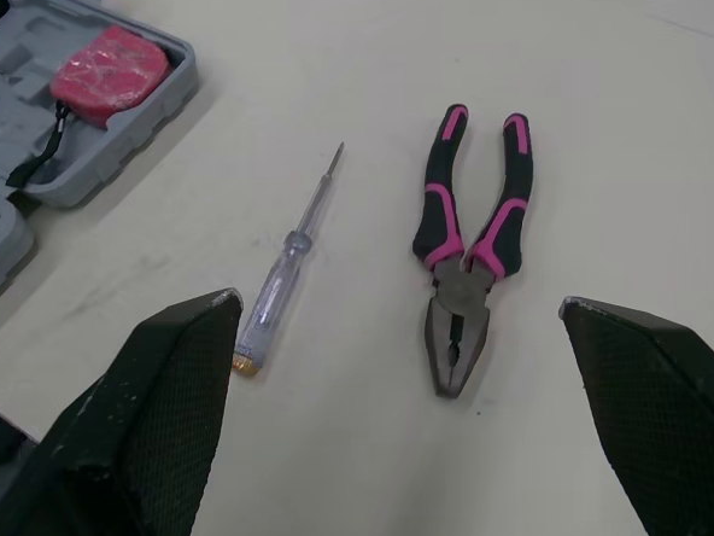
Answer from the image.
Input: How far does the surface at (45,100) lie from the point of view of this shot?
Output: About 265 mm
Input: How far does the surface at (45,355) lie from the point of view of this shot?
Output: About 207 mm
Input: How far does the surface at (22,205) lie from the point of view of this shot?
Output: About 240 mm
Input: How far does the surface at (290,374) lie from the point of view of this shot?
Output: About 201 mm
